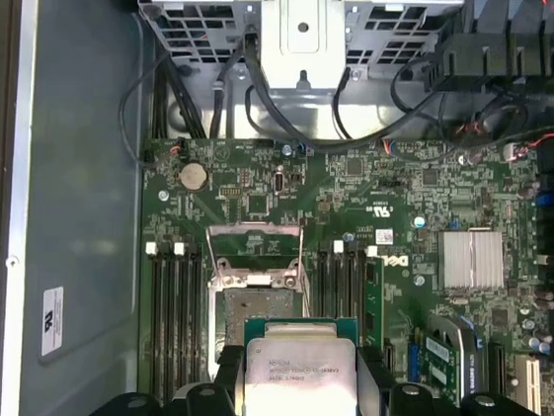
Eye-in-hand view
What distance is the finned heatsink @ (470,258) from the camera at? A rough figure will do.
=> 28 cm
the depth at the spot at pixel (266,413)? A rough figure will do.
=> 15 cm
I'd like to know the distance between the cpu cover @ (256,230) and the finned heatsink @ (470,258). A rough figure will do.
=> 16 cm
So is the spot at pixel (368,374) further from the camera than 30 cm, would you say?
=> No
